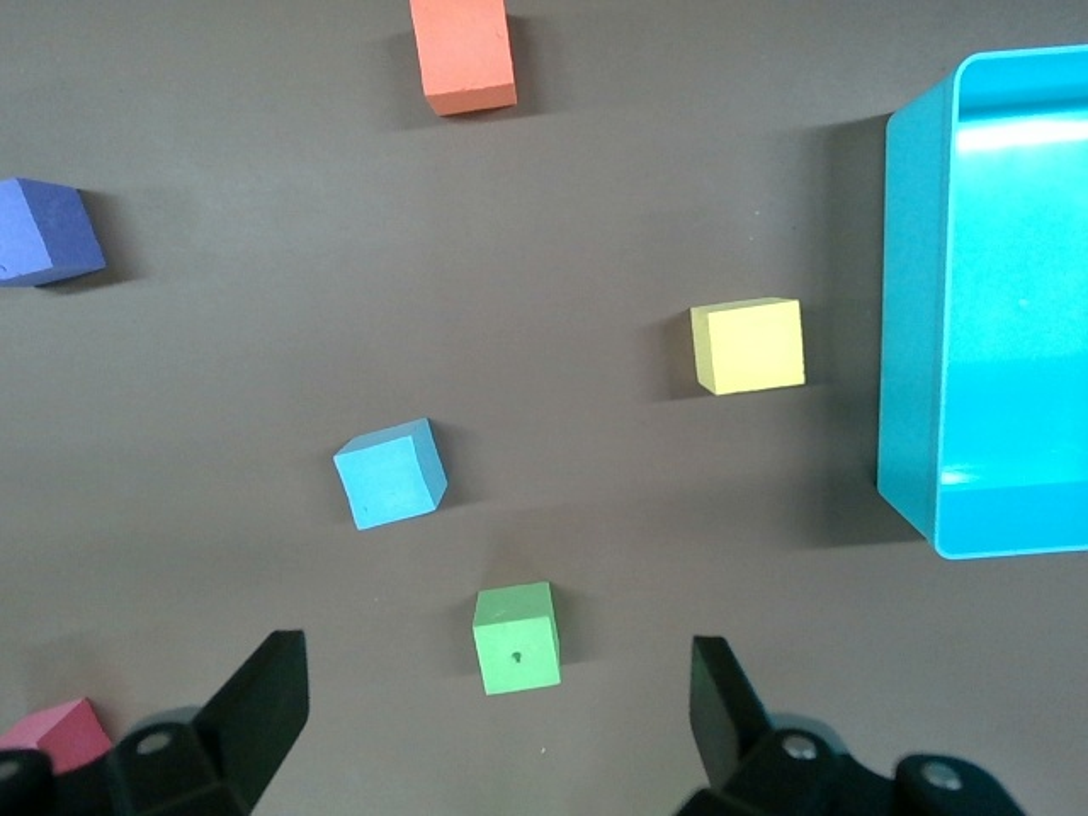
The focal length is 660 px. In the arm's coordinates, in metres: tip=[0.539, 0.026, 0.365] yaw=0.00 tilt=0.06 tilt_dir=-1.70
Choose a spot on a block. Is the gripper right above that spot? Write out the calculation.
Block: pixel (750, 349)
Where the gripper would land: (533, 402)
Gap right in the image ≈ 0.153 m
Gap up in the image ≈ 0.047 m
Image right, in the arm's axes = (cos(yaw), sin(yaw)) = (cos(0.00), sin(0.00)) = (1.000, 0.000)
Image up, in the arm's axes = (-sin(yaw), cos(yaw)) = (0.000, 1.000)
Move = gap right * image right + gap up * image up = 0.153 * (1.000, 0.000) + 0.047 * (0.000, 1.000) = (0.153, 0.047) m
New position = tip + move = (0.539, 0.026) + (0.153, 0.047) = (0.692, 0.073) m
Distance to move = sqrt(0.153^2 + 0.047^2) = 0.160 m
Lined up (within 0.02 m)? 0.160 >= 0.02, so no
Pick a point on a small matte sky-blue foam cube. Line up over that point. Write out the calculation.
Small matte sky-blue foam cube: pixel (391, 468)
Where the gripper would land: (533, 402)
Gap right in the image ≈ -0.102 m
Gap up in the image ≈ -0.038 m
Image right, in the arm's axes = (cos(yaw), sin(yaw)) = (cos(0.00), sin(0.00)) = (1.000, 0.000)
Image up, in the arm's axes = (-sin(yaw), cos(yaw)) = (0.000, 1.000)
Move = gap right * image right + gap up * image up = -0.102 * (1.000, 0.000) + (-0.038) * (0.000, 1.000) = (-0.102, -0.038) m
New position = tip + move = (0.539, 0.026) + (-0.102, -0.038) = (0.437, -0.012) m
Distance to move = sqrt((-0.102)^2 + (-0.038)^2) = 0.109 m
Lined up before the move (within 0.02 m)? 0.109 >= 0.02, so no
